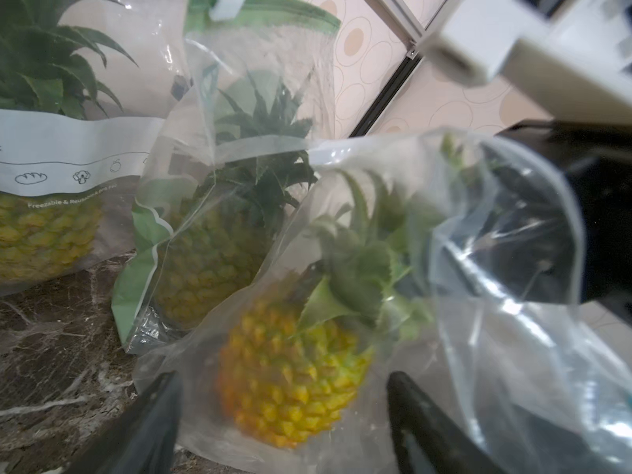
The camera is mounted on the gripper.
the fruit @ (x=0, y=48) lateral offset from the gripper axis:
13 cm to the left
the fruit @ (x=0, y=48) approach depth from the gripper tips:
9 cm
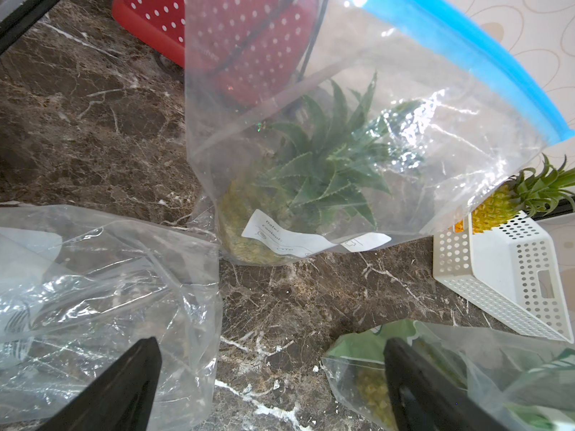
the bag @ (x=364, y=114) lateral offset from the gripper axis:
4 cm to the right
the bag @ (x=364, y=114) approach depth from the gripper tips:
6 cm
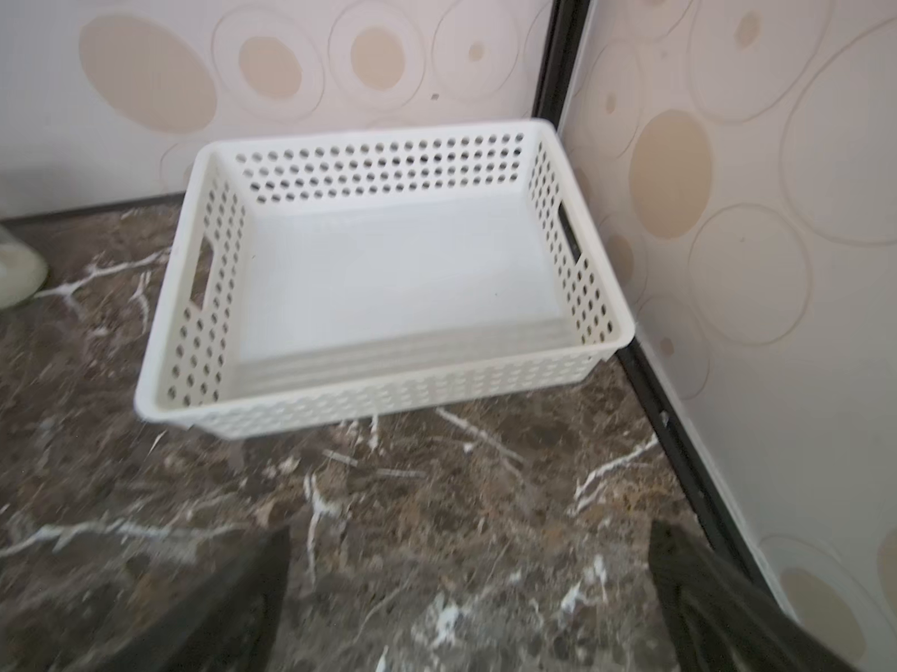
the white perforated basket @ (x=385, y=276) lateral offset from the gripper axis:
9 cm to the left
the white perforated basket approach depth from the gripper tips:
31 cm
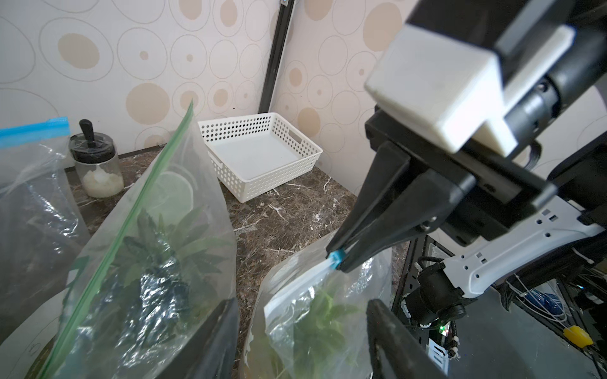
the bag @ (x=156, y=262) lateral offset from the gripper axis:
10 cm to the left
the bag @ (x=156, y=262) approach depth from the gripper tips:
5 cm
